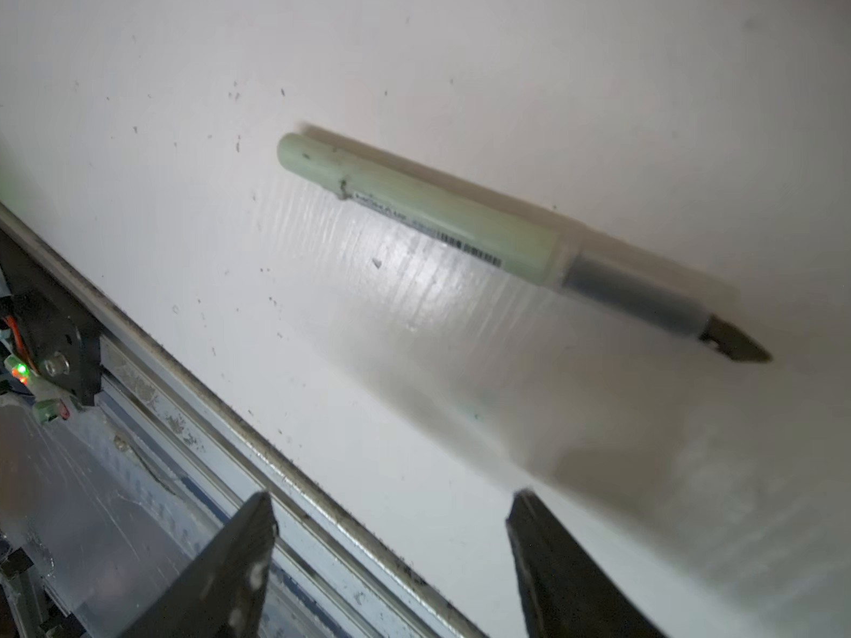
Question: Quick one: depth of the sage green pen? (in centimetres) Return JSON.
Answer: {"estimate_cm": 8.4}

Question: What would a ruler say the sage green pen is, lengthwise? (in centimetres) Return JSON.
Answer: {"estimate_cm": 12.4}

